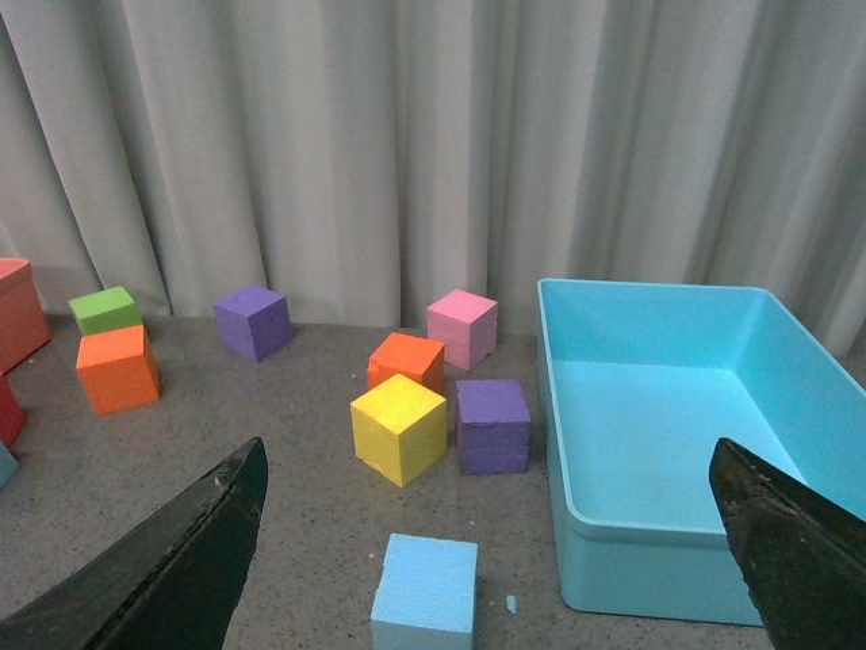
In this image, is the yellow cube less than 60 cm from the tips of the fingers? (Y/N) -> Y
